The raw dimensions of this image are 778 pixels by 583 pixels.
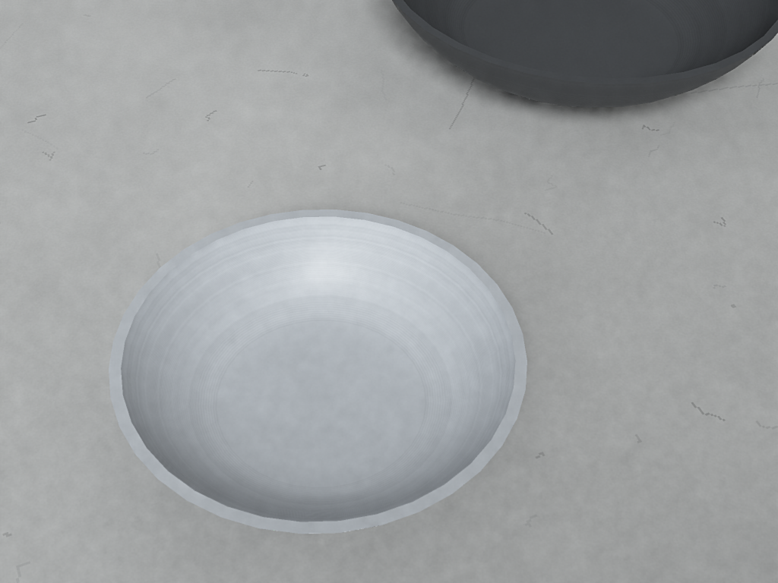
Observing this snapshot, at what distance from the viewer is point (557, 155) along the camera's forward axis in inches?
14.74

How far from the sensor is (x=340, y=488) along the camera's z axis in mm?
278

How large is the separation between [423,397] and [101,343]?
9.3 centimetres

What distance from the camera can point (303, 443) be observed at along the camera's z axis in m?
0.288

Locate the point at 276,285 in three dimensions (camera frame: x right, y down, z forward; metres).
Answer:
(-0.032, -0.002, 0.317)

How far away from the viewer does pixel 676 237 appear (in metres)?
0.349

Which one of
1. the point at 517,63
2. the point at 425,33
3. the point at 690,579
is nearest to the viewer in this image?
the point at 690,579

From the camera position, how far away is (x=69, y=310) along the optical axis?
0.322m

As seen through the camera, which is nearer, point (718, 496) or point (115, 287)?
point (718, 496)

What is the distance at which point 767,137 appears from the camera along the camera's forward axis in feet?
1.258

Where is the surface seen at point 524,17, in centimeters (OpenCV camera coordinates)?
(5.1, -10.4, 42.3)

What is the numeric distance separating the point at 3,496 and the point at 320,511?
0.266 feet

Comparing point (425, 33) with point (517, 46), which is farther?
point (517, 46)

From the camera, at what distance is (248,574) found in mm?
266

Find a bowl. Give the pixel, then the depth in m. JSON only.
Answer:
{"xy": [317, 371], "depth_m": 0.304}

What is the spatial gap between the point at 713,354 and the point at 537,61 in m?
0.139

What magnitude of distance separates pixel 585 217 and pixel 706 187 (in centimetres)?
4.5

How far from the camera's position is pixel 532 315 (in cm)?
32.5
